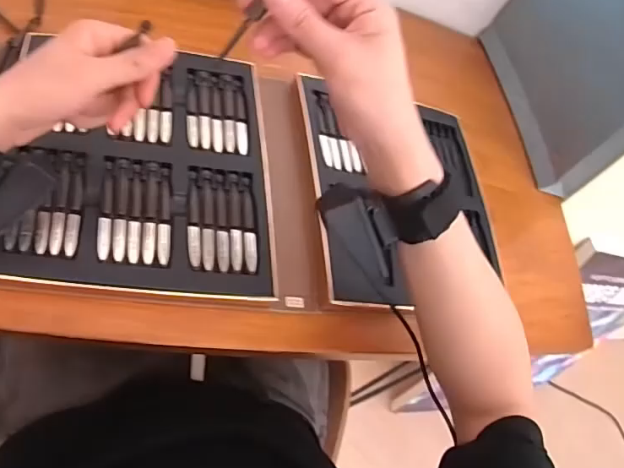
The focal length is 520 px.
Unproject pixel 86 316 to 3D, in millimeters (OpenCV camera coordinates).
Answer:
(-158, 60, 340)

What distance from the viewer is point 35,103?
27.3 cm

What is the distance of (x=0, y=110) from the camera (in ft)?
0.870

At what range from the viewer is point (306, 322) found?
429mm

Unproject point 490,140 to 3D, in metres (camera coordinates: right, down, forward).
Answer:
(0.246, -0.118, 0.661)

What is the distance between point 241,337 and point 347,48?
0.231m

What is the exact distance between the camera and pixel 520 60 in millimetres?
724

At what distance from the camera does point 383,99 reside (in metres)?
0.309

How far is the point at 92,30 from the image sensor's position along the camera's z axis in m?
0.295

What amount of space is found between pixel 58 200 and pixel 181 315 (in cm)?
12.9

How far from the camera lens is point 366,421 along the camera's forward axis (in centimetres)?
117.1

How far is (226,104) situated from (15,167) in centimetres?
22.4

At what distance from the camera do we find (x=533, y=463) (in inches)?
12.40

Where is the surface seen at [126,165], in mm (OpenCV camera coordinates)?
(-149, -56, 398)

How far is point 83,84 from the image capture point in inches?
11.24
